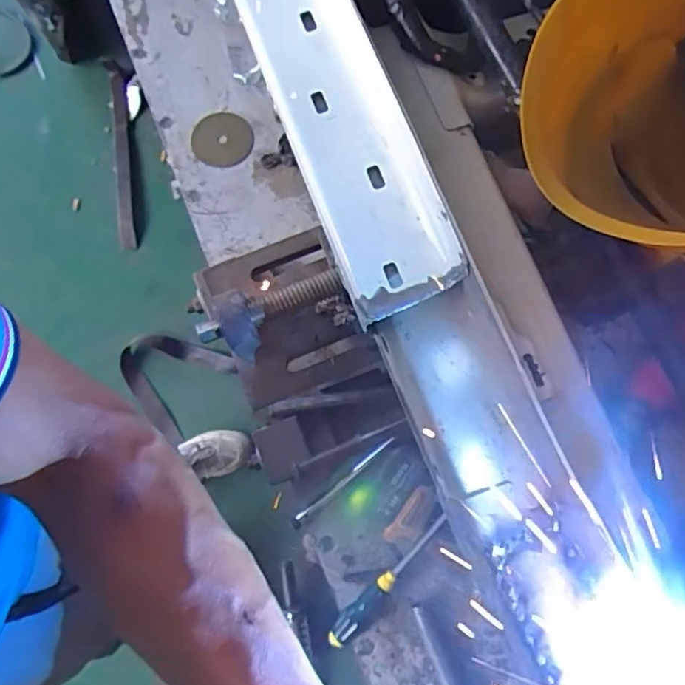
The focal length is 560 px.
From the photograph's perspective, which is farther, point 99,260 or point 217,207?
point 99,260

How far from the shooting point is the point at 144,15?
1078 mm

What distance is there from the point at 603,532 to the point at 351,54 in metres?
0.395

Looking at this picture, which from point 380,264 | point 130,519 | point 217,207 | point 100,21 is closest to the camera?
point 130,519

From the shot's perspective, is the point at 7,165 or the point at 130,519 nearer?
the point at 130,519

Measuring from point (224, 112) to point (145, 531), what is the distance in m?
0.881

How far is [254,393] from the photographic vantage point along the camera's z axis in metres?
0.626

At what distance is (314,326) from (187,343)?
0.901m

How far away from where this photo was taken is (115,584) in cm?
28.6

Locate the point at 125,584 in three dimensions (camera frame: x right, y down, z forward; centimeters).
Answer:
(-11.0, 12.3, 28.5)

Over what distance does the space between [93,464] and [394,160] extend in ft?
0.985

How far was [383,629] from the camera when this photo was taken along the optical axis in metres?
0.790

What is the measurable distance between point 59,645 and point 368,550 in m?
0.411

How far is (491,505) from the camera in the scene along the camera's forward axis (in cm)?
39.0

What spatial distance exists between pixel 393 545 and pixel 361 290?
505 millimetres

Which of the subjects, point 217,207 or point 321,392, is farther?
point 217,207

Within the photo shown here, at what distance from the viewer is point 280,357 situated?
0.628 m

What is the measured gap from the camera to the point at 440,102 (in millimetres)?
457

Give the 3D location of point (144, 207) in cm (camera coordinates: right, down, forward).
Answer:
(-57.0, -38.9, 161.9)

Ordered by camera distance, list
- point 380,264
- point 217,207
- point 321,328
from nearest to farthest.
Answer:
point 380,264 < point 321,328 < point 217,207

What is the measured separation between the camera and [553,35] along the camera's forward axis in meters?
0.389

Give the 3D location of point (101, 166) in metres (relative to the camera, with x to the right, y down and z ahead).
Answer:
(-0.743, -0.543, 1.736)

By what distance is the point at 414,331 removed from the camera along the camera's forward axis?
16.48 inches
